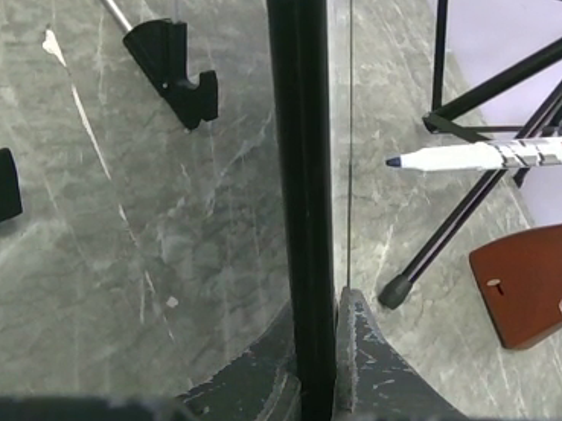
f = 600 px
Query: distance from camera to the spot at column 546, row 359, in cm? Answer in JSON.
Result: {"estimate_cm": 62.1}
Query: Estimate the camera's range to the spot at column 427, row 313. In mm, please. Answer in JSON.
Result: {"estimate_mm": 501}
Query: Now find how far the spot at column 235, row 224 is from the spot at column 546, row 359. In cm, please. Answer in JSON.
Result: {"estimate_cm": 42.0}
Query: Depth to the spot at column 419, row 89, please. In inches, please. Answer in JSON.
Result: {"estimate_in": 27.1}
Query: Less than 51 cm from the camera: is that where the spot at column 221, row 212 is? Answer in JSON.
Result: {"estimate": true}
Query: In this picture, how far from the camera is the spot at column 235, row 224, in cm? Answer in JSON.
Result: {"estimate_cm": 39.6}
